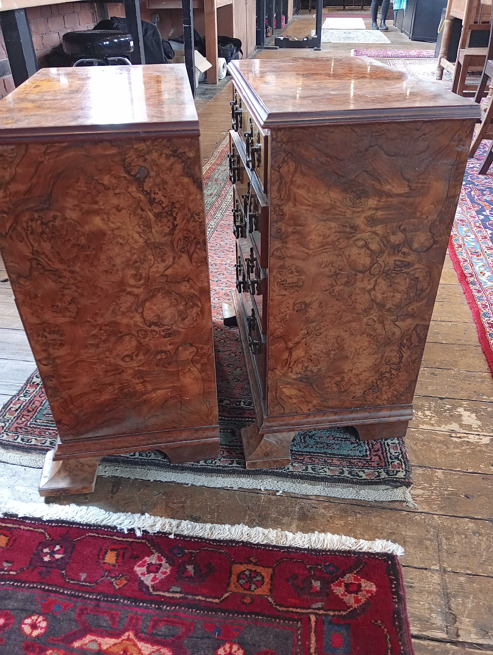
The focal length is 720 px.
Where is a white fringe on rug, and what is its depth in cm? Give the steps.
Location: (257, 482)
Edge pixels: (97, 469), (412, 498)
Span in the image = √((412 - 97)² + (498 - 469)²) = 316 px
Actual span ≈ 67.0 cm
Distance from the camera = focal length · actual span / span in the image = 720 · 67.0 / 316 = 152.7 cm
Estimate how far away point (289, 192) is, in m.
1.262
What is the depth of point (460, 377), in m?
1.810
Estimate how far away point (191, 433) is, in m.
1.528
